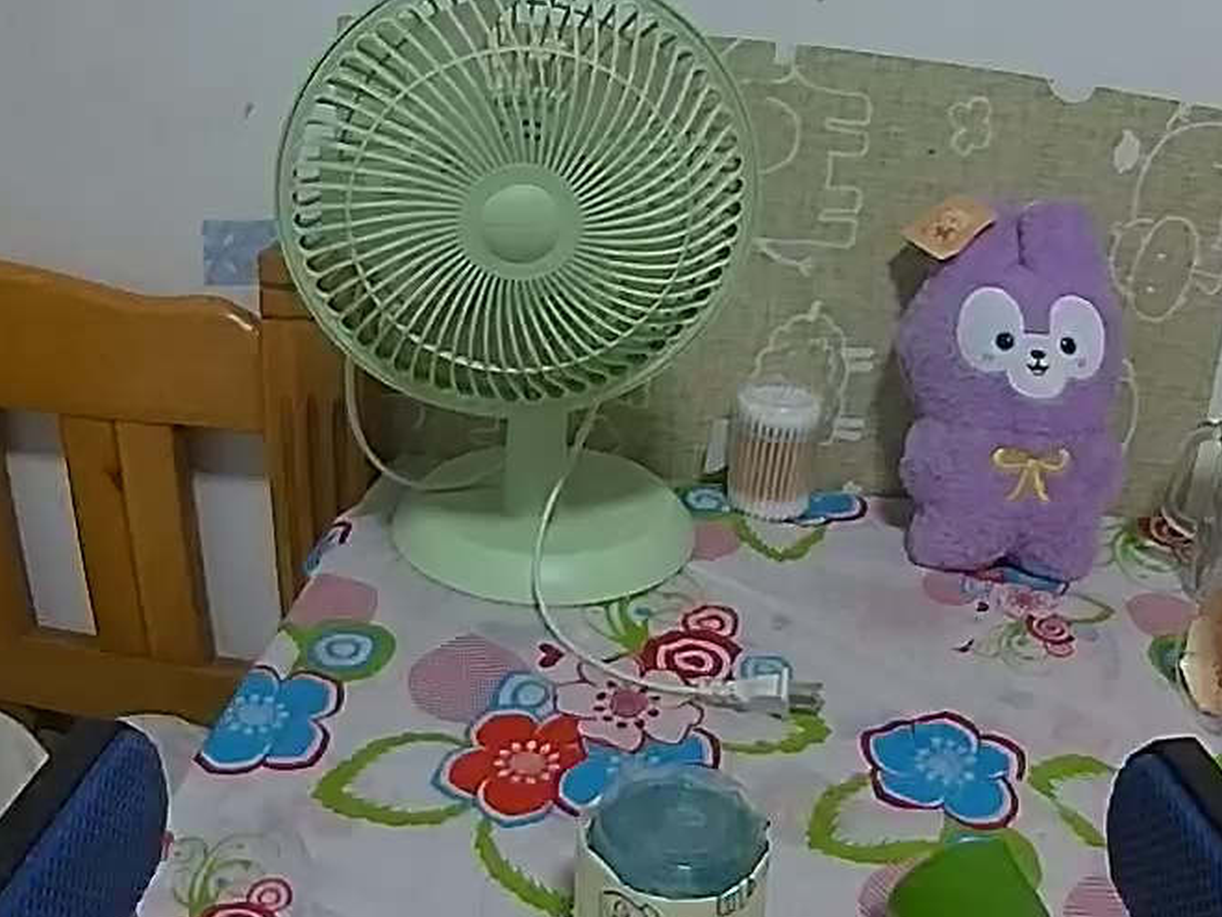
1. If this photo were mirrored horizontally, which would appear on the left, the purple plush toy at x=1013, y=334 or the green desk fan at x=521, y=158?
the purple plush toy
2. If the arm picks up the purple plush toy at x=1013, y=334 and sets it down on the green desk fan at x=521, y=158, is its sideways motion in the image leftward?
yes
